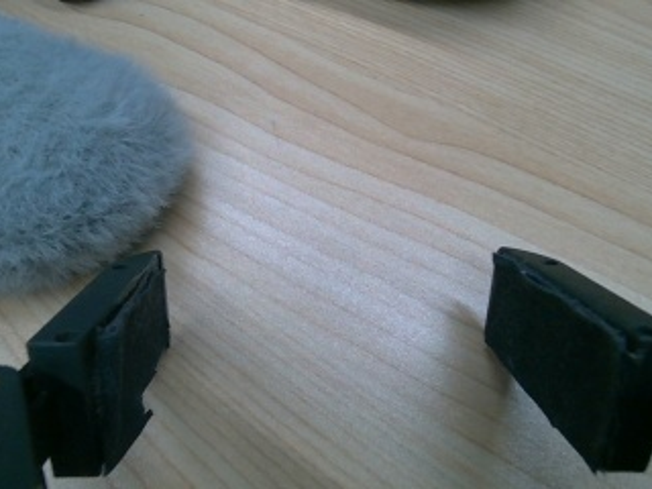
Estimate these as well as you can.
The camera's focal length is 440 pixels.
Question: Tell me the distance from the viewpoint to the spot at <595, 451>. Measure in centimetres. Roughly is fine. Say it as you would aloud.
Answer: Seven centimetres.

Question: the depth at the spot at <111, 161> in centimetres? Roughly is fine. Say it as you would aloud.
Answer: Ten centimetres.

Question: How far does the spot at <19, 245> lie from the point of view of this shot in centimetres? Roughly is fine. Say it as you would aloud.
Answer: Nine centimetres.

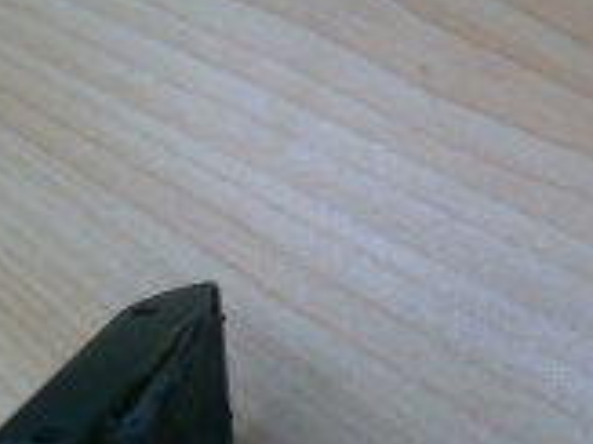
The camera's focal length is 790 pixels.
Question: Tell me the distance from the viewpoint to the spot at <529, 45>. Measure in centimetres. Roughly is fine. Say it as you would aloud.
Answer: Fourteen centimetres.

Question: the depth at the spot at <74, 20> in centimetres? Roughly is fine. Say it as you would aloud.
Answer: Sixteen centimetres.

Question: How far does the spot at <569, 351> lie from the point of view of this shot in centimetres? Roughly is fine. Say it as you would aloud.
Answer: Eleven centimetres.

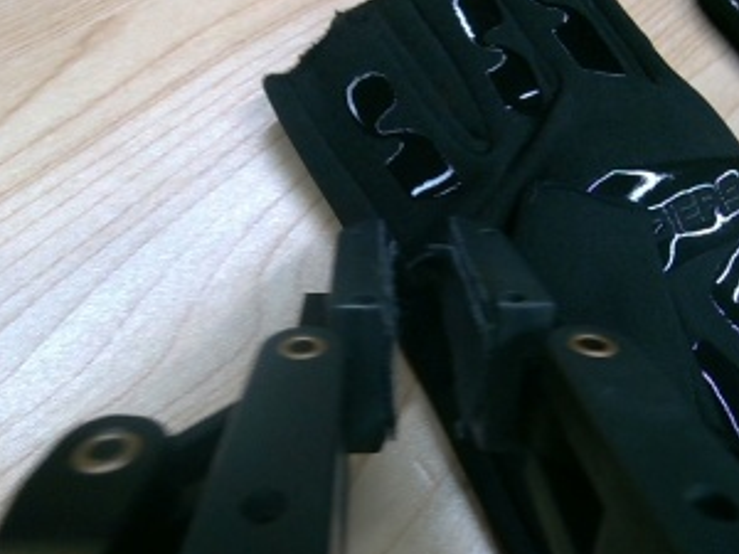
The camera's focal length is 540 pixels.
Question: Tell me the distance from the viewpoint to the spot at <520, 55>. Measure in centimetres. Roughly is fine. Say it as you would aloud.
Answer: Thirteen centimetres.

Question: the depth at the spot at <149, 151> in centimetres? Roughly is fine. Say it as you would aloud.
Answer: Twelve centimetres.

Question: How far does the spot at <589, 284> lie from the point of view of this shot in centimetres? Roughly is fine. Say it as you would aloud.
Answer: Eleven centimetres.

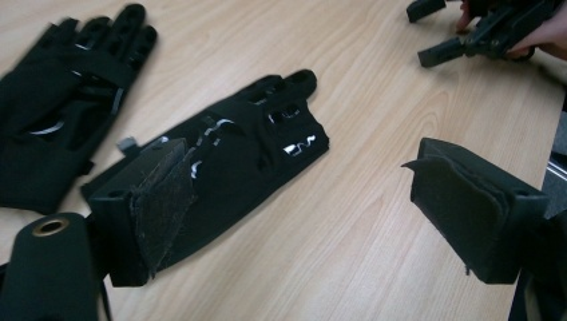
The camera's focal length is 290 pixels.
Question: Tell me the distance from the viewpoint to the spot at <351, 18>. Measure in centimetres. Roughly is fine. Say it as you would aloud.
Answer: Thirty-five centimetres.

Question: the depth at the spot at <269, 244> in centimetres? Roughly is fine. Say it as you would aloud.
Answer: Twenty-one centimetres.

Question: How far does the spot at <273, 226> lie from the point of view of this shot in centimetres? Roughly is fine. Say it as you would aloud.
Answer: Twenty-two centimetres.

